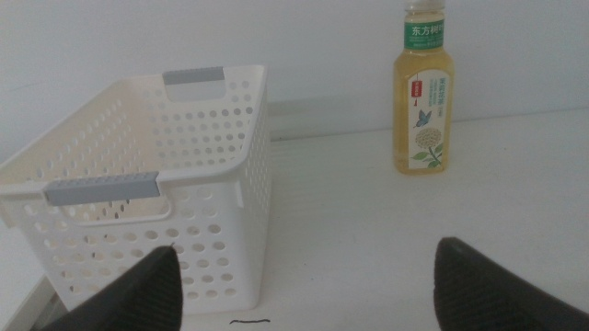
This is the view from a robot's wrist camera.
Query: how much further forward from fingertips to the white perforated dustbin
[A] 150 mm
[B] 225 mm
Result: [A] 150 mm
Query: Is the gripper more to the left than the yellow tea bottle is?
[A] Yes
[B] No
Result: [A] Yes
Query: how much left or right till im lined up with the white perforated dustbin
[A] 103 mm to the right
[B] 103 mm to the left
Result: [B] 103 mm to the left
Query: After going 800 mm forward, am I still short of the yellow tea bottle?
[A] Yes
[B] No
Result: [B] No
